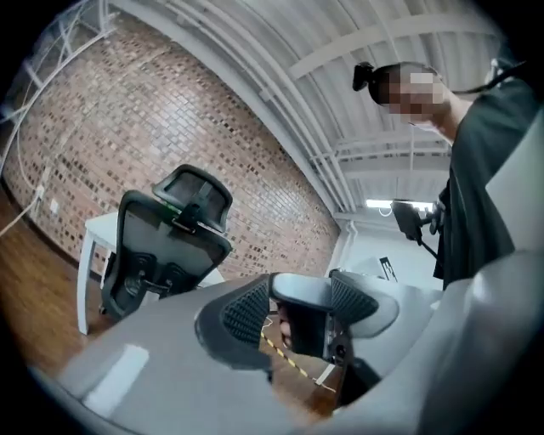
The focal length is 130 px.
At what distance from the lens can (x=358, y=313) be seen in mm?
64

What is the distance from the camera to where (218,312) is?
2.18 inches

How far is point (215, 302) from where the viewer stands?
6.1cm

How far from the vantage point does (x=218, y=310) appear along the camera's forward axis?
0.056 metres

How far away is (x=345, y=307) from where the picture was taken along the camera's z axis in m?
0.076
